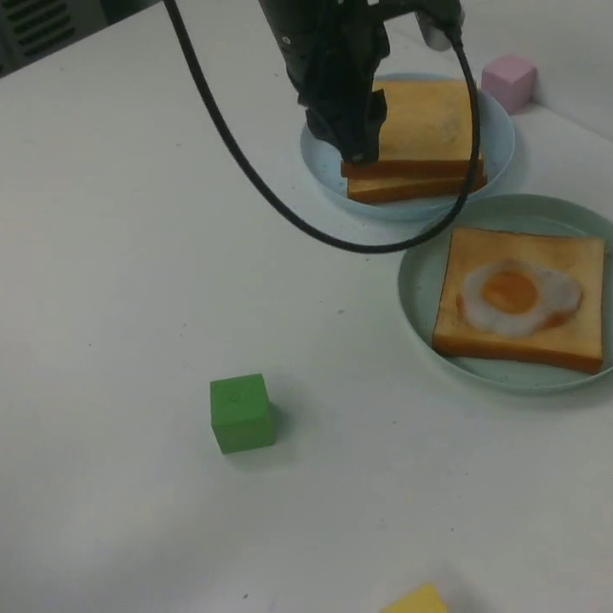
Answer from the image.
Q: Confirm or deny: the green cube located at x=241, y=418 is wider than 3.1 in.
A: Nope
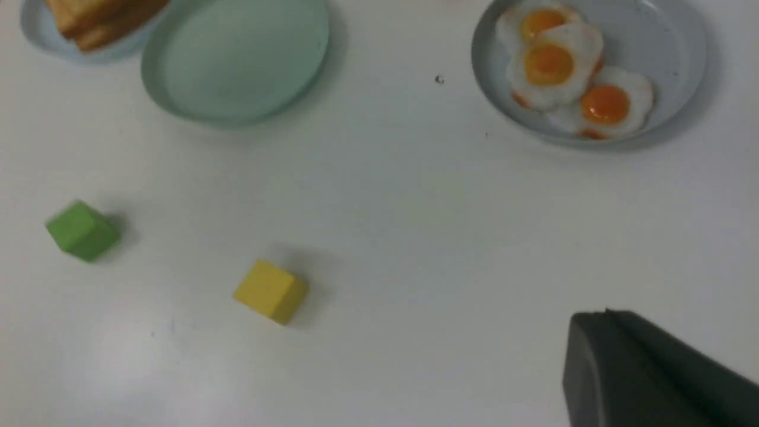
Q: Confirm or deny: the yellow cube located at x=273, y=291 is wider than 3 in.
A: Nope
